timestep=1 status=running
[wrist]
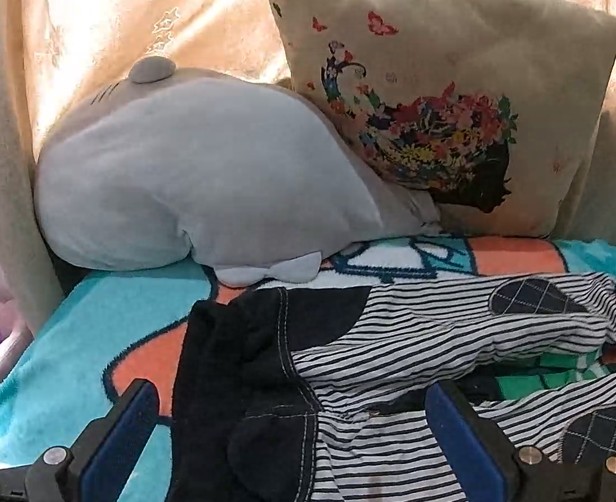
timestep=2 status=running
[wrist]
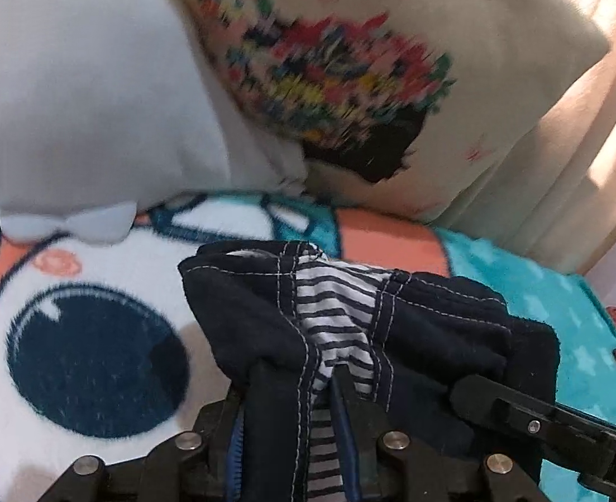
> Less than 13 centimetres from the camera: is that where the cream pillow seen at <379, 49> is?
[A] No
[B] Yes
[A] No
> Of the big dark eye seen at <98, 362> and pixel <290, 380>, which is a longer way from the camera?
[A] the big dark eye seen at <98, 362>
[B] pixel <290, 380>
[A] the big dark eye seen at <98, 362>
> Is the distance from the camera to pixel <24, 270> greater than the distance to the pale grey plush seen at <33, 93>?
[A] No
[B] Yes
[B] Yes
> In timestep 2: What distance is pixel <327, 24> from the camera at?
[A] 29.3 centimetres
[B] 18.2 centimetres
[B] 18.2 centimetres
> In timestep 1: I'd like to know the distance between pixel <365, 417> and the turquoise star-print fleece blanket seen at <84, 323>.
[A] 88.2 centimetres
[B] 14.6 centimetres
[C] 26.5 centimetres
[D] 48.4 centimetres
[C] 26.5 centimetres
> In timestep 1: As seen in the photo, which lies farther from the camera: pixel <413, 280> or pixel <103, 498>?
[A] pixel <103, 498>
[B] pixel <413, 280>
[B] pixel <413, 280>
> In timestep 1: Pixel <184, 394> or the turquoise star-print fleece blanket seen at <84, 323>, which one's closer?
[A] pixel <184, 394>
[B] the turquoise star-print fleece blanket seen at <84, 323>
[A] pixel <184, 394>
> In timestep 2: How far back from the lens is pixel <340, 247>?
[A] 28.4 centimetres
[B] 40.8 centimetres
[A] 28.4 centimetres
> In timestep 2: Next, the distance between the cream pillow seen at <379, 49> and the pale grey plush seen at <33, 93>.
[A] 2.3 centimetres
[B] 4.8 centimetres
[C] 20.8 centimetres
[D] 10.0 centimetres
[C] 20.8 centimetres
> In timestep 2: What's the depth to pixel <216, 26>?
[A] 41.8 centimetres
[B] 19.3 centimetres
[B] 19.3 centimetres
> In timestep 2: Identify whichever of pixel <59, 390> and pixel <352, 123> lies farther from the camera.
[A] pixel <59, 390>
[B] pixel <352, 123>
[B] pixel <352, 123>
